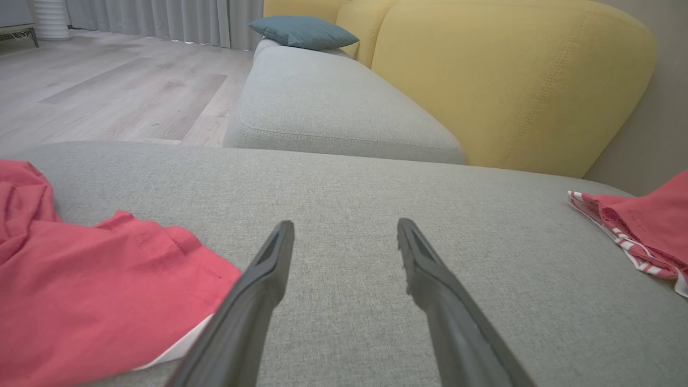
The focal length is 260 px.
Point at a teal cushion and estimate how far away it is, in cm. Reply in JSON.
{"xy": [297, 31], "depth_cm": 137.7}
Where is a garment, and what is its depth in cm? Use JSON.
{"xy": [113, 285], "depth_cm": 14.7}
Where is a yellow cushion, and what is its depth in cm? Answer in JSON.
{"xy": [527, 70], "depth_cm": 53.7}
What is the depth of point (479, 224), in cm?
27.6
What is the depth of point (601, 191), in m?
0.474
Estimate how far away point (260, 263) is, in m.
0.082
